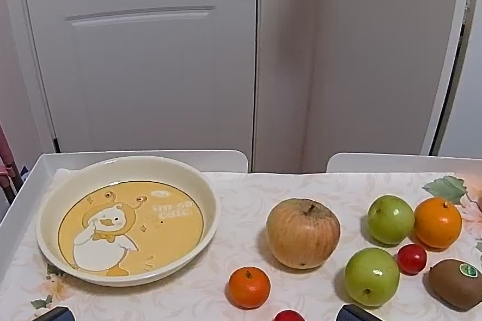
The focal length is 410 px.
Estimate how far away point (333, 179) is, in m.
0.508
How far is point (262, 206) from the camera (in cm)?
47.5
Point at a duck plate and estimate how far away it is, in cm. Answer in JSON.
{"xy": [127, 219], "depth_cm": 45.5}
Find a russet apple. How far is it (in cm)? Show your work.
Pixel: (303, 232)
Endpoints: (265, 232), (340, 235)
Apparent span = √((340 − 265)² + (235 − 232)²) = 75 px
Physical span ≈ 7.2 cm
Distance = focal length × physical span / apparent span = 410 × 7.2 / 75 = 39.4 cm
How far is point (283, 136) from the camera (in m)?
1.466
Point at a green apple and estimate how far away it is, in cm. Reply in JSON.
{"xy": [371, 276], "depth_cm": 34.0}
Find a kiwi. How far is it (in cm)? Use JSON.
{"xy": [457, 284], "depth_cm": 33.8}
